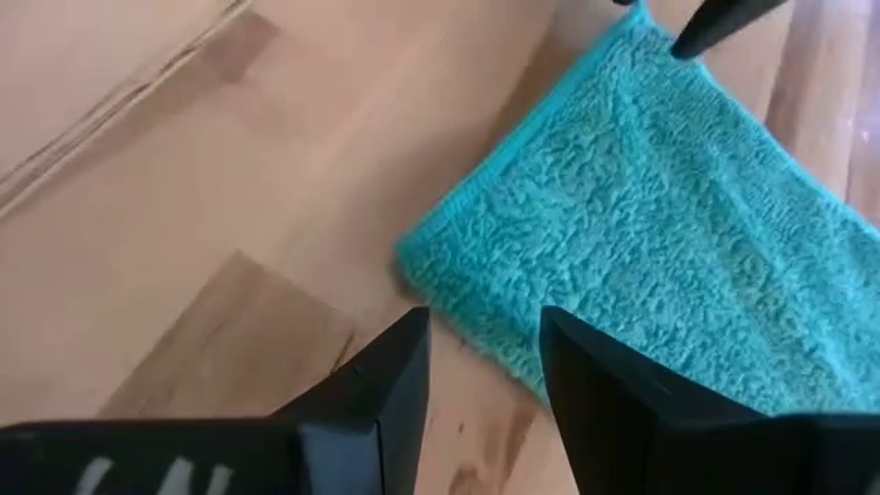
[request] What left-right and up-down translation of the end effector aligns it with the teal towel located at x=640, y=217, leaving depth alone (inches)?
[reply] Translate 2.1 inches right and 0.6 inches up.
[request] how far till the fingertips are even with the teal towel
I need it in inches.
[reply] 1.7 inches forward.
